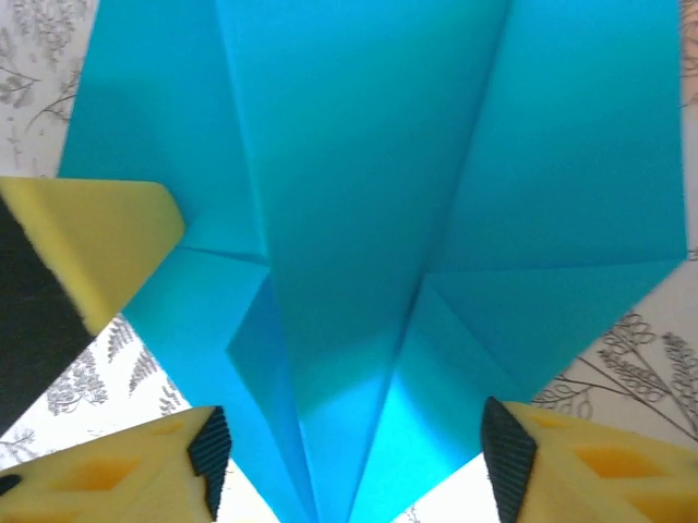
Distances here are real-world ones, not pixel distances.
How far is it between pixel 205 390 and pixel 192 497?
0.148 ft

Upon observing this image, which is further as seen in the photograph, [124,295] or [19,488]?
[124,295]

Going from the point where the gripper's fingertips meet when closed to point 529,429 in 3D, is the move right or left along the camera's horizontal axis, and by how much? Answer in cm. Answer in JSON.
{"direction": "right", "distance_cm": 3.0}

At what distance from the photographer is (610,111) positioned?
0.275 feet

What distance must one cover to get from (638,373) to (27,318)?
0.413 feet

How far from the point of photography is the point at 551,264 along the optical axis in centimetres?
9.4

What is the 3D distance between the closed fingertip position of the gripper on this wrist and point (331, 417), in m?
0.029

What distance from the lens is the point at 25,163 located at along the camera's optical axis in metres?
0.210

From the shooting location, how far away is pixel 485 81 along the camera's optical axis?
9.0cm

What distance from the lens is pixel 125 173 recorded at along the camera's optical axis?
0.360 feet

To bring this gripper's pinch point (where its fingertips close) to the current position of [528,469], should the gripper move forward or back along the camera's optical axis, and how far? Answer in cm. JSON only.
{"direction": "back", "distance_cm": 2.1}

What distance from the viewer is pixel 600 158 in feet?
0.283

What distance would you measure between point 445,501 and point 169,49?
0.453 feet

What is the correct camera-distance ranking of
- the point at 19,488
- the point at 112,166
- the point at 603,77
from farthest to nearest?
1. the point at 112,166
2. the point at 603,77
3. the point at 19,488

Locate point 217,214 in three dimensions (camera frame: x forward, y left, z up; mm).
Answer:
(111, 35, 12)

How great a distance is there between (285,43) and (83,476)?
90 millimetres

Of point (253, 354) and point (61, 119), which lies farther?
point (61, 119)

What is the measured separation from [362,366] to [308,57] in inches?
3.01

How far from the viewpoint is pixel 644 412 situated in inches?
3.64

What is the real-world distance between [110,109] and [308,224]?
58mm

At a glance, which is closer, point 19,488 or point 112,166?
point 19,488

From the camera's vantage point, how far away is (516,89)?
3.48 inches

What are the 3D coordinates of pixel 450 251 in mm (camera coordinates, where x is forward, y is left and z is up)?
(101, -23, 2)

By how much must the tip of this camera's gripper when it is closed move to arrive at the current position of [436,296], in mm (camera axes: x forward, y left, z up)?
(10, -19, 27)

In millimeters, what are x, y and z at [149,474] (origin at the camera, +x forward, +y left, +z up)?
(64, 31, -32)

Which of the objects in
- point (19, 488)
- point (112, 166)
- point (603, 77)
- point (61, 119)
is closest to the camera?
point (19, 488)

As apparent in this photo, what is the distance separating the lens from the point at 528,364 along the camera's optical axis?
0.100 meters
